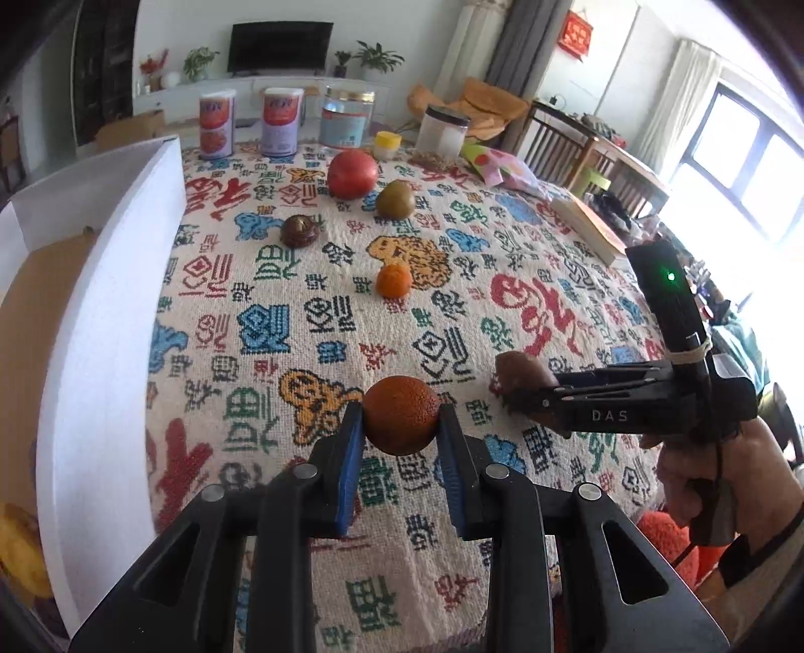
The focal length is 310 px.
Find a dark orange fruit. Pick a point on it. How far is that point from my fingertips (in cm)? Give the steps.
Where the fingertips would meet: pixel (397, 413), depth ≈ 13.1 cm
Dark orange fruit: pixel (401, 415), depth ≈ 11.2 cm
Ahead = object depth - fingertip depth = 11.2 - 13.1 = -1.9 cm
Right of the fingertips ≈ 0.1 cm
Down from the fingertips ≈ -0.4 cm
Straight-line distance = √(ahead² + right² + down²) = √((-1.9)² + 0.1² + (-0.4)²) = 1.9 cm
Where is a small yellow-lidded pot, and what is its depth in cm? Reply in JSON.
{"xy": [387, 144], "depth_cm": 48.1}
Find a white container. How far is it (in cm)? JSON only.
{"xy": [443, 132], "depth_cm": 47.2}
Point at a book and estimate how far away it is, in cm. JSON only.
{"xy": [593, 229], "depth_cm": 49.9}
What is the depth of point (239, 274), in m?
0.263
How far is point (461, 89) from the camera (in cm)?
205.1
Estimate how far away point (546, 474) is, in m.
0.210
